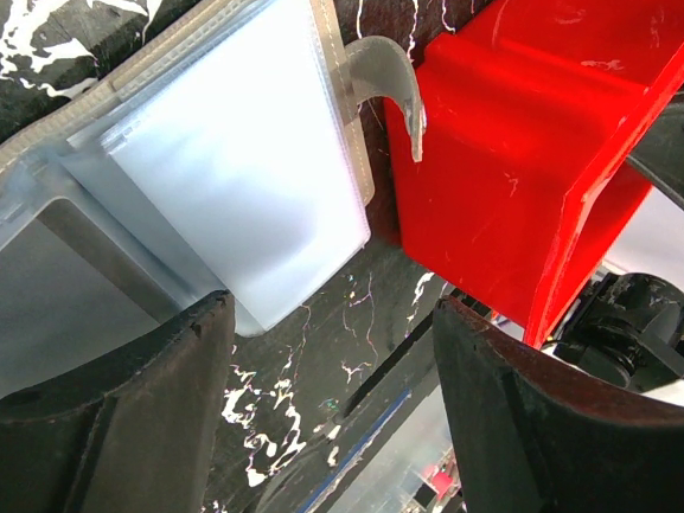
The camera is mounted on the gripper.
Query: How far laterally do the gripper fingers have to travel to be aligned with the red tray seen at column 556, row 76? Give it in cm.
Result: Probably 7.0 cm right.
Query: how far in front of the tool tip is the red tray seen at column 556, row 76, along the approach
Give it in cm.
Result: It's 5.9 cm.
